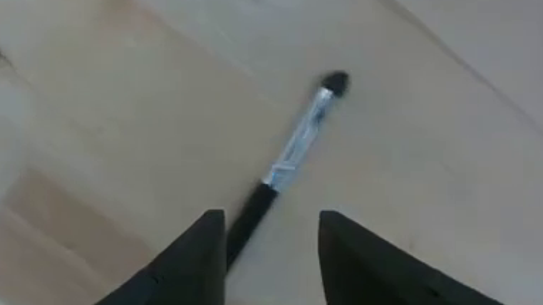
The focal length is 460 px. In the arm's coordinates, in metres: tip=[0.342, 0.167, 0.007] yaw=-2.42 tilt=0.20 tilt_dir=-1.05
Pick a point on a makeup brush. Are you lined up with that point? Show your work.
Makeup brush: at (291, 158)
Where the gripper would land: (263, 201)
Gap right in the image ≈ 0.008 m
Gap up in the image ≈ 0.012 m
Image right, in the arm's axes = (cos(yaw), sin(yaw)) = (cos(-2.42), sin(-2.42)) = (-0.751, -0.661)
Image up, in the arm's axes = (-sin(yaw), cos(yaw)) = (0.661, -0.751)
Move = gap right * image right + gap up * image up = 0.008 * (-0.751, -0.661) + 0.012 * (0.661, -0.751) = (0.002, -0.014) m
Target = tip + move = (0.342, 0.167) + (0.002, -0.014) = (0.344, 0.153) m
Distance to move = sqrt(0.002^2 + (-0.014)^2) = 0.014 m
Lined up (within 0.02 m)? 0.014 < 0.02, so yes
